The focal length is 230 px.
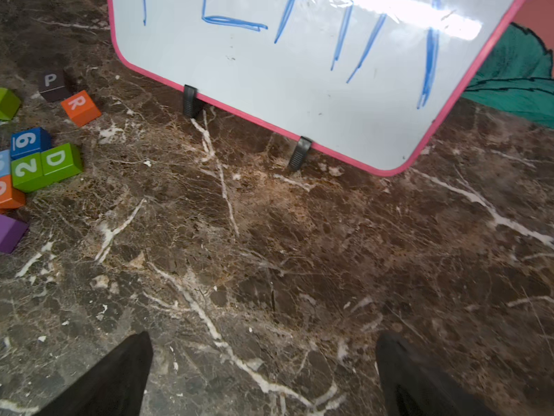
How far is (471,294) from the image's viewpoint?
231mm

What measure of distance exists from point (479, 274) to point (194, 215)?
0.285 meters

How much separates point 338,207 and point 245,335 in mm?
148

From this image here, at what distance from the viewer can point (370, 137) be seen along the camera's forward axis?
0.235 metres

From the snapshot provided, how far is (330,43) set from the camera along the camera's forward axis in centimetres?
20.9

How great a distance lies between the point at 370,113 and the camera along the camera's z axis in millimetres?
225

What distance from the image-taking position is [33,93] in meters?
0.274

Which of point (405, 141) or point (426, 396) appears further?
point (405, 141)

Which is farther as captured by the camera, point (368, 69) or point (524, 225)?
point (524, 225)

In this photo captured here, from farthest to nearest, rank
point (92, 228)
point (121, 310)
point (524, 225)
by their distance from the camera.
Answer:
point (524, 225) → point (92, 228) → point (121, 310)

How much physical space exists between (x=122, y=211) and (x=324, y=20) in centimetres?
25.2

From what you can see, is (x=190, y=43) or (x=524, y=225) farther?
(x=524, y=225)

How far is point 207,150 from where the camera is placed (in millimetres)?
264

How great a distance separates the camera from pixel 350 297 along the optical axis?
22.0 cm

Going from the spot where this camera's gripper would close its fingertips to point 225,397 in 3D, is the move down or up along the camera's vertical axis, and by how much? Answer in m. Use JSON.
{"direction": "down", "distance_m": 0.090}

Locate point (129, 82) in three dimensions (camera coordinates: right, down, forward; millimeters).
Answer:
(-193, -152, 292)

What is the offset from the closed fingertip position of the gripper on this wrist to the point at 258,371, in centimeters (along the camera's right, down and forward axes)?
(-0.9, 7.4, 9.8)

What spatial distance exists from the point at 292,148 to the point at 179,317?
0.201 meters

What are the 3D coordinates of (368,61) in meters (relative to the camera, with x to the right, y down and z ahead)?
(0.077, -0.116, 0.208)

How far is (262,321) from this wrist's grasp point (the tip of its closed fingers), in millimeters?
119

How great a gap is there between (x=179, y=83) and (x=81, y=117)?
0.121 m

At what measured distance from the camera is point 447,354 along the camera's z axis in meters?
0.210

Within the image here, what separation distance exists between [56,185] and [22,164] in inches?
1.36

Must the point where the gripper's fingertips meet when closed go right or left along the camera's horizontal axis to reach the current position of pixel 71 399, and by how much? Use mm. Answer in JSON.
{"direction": "left", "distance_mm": 49}

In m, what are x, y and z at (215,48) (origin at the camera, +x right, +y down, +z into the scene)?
(-0.063, -0.150, 0.235)

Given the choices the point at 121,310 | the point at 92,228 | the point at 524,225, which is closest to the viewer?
the point at 121,310

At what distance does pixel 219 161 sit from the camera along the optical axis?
0.853 ft
